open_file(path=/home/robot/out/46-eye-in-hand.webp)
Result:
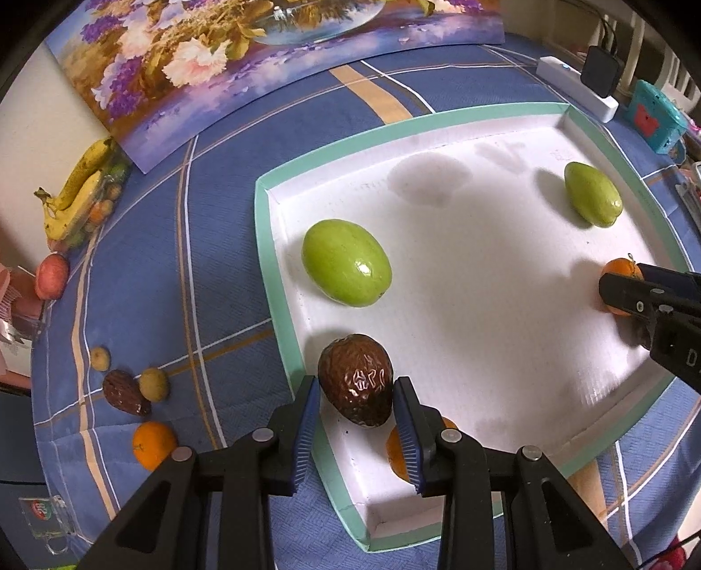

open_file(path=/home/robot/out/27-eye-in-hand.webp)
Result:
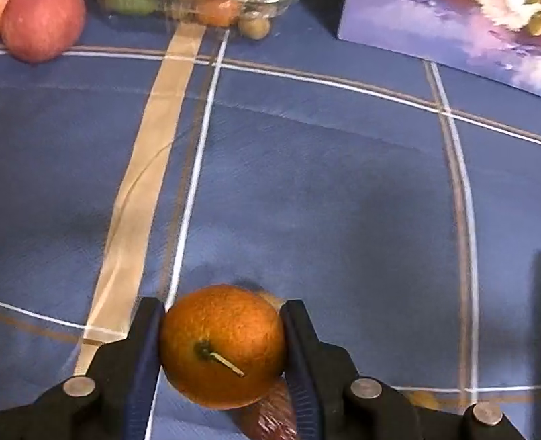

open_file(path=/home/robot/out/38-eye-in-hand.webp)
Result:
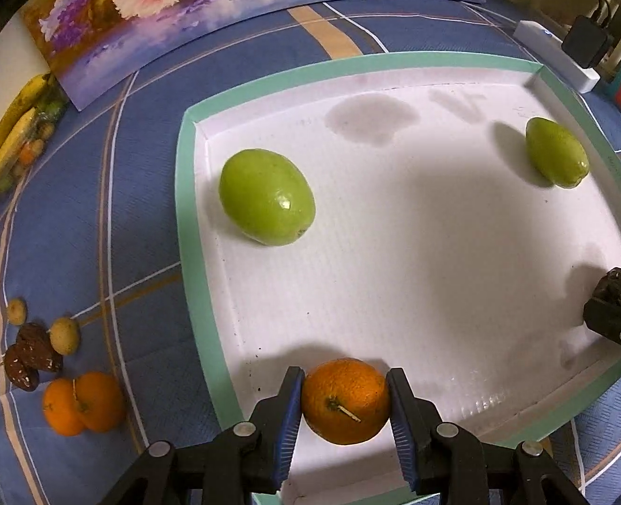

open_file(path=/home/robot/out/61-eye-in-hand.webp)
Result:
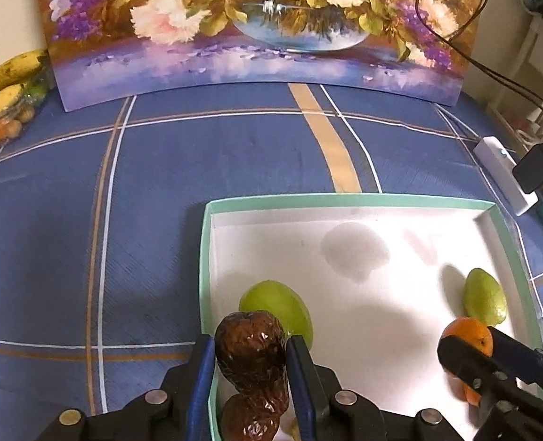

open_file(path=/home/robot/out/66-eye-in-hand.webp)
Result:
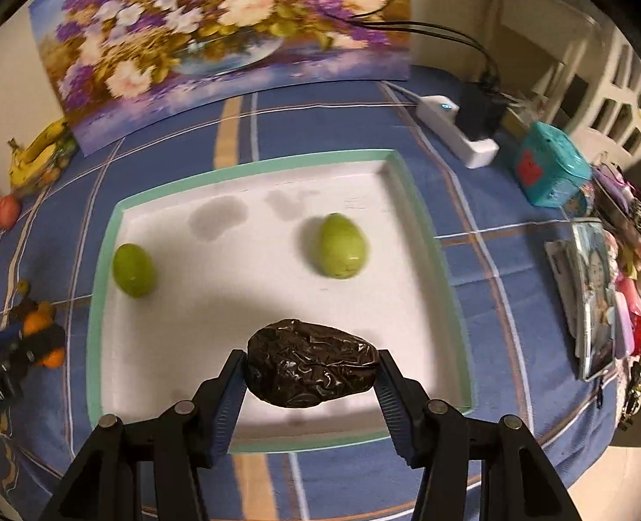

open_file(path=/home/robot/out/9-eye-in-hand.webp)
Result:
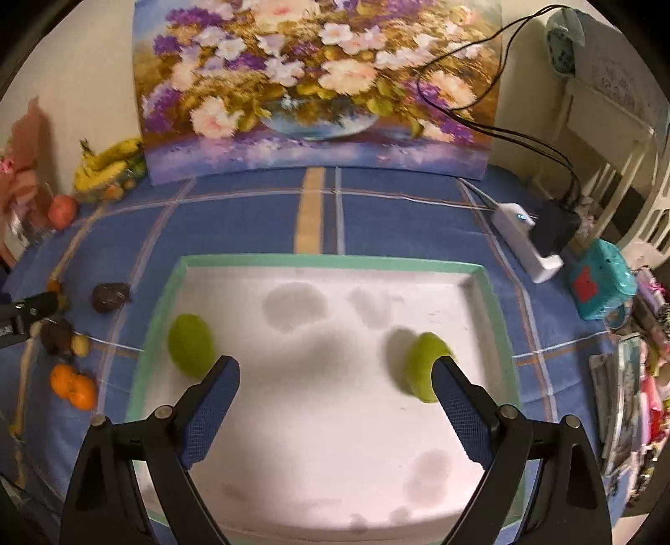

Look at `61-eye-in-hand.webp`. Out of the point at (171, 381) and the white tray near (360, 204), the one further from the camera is the white tray near (360, 204).
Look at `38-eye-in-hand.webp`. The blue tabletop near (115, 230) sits 17 centimeters from the camera.
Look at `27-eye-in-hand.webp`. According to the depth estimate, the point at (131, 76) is 30 centimeters from the camera.
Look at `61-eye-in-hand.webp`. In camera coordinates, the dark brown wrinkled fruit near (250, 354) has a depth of 11 centimeters.
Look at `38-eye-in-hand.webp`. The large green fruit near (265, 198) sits 12 centimeters from the camera.
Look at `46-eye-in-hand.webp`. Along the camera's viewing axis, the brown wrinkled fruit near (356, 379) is 11 centimeters out.
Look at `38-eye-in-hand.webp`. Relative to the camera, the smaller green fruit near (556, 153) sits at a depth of 12 centimeters.
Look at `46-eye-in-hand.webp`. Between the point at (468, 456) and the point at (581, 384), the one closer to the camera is the point at (468, 456).
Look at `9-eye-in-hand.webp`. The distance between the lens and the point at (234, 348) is 20 centimeters.
